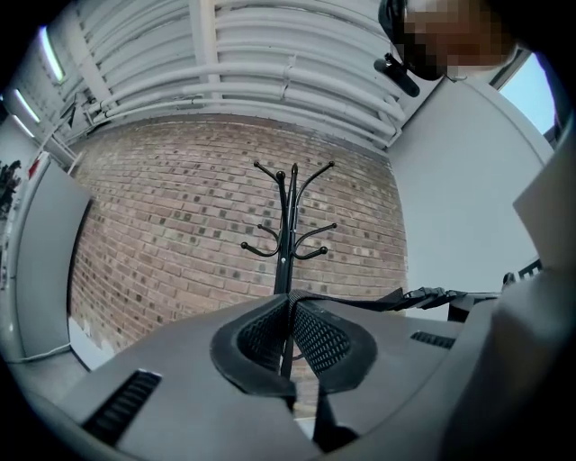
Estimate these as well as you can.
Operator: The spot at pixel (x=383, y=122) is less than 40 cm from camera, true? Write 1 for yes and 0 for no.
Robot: 0
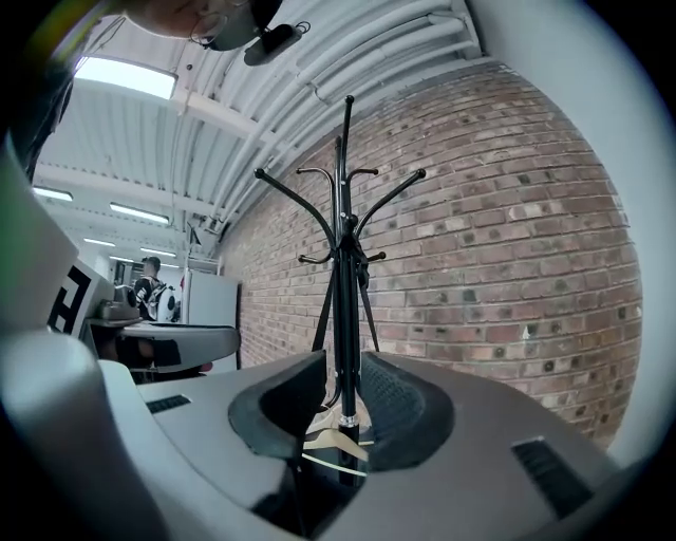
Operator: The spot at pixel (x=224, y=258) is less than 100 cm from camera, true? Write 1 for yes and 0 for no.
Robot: 0
